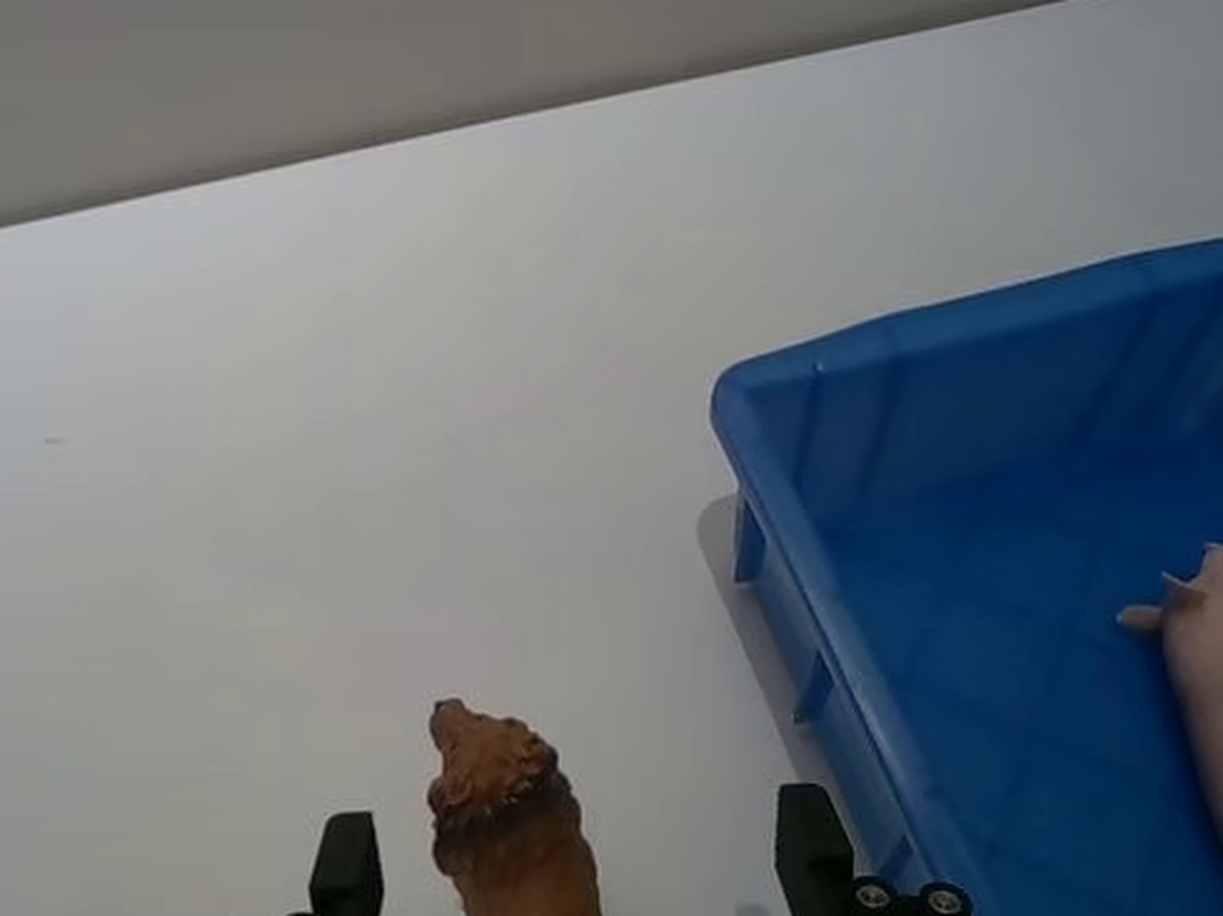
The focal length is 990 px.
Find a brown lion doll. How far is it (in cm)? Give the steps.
Pixel: (515, 857)
Edges: (450, 875), (591, 856)
Size in pixels = sqrt((591 - 450)^2 + (875 - 856)^2) = 142 px
True size ≈ 3.1 cm
Distance = focal length * true size / size in pixels = 990 * 3.1 / 142 = 21.6 cm
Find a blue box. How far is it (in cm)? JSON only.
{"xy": [977, 475], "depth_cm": 31.2}
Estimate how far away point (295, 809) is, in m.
0.278
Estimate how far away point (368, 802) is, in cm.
27.8
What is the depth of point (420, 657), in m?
0.302
